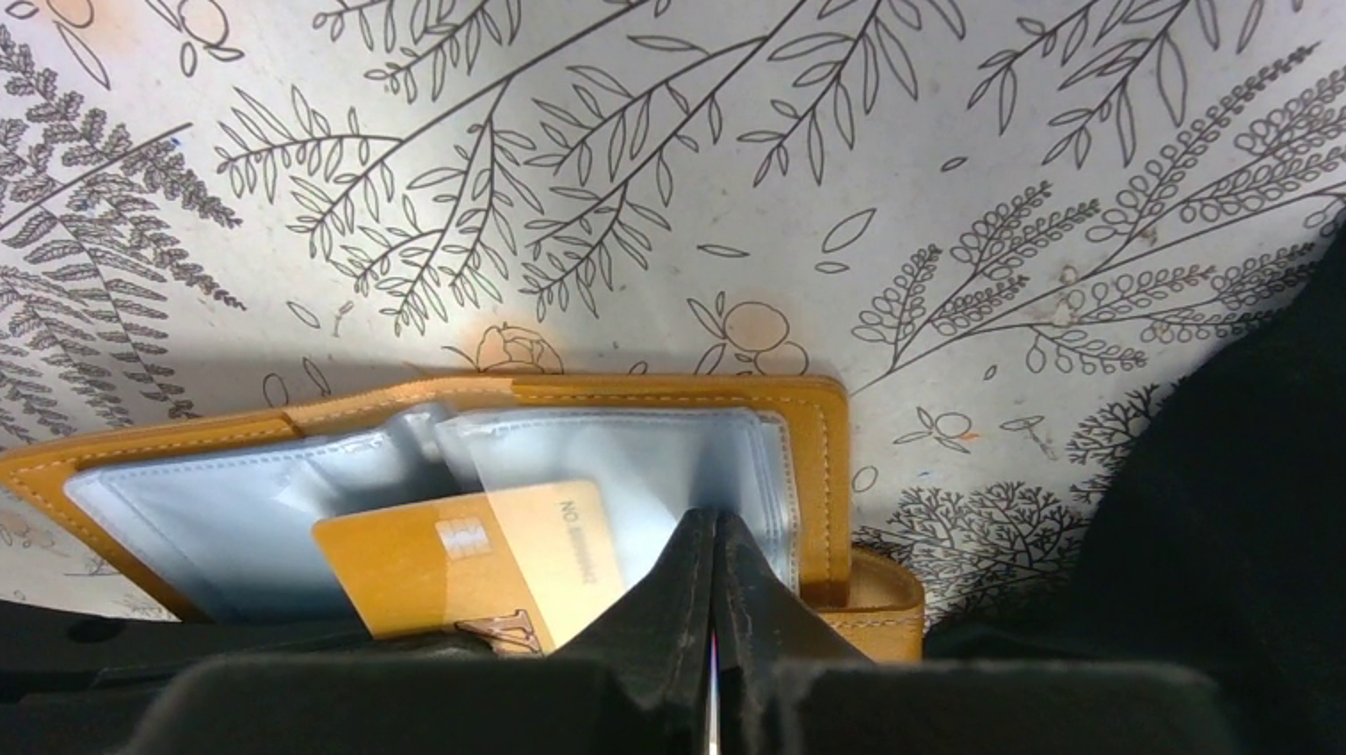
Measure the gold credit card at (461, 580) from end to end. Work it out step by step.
Physical span ≈ 5.4 cm
Opposite edges: (349, 597), (614, 557)
Apparent span = √((614 - 349)² + (597 - 557)²) = 268 px
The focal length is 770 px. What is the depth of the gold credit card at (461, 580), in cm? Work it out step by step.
Distance from the camera = focal length × physical span / apparent span = 770 × 5.4 / 268 = 15.5 cm
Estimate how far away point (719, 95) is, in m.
0.096
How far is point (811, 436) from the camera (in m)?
0.130
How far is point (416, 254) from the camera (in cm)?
12.2
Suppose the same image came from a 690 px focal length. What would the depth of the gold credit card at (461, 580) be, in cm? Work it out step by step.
Distance from the camera = focal length × physical span / apparent span = 690 × 5.4 / 268 = 13.9 cm
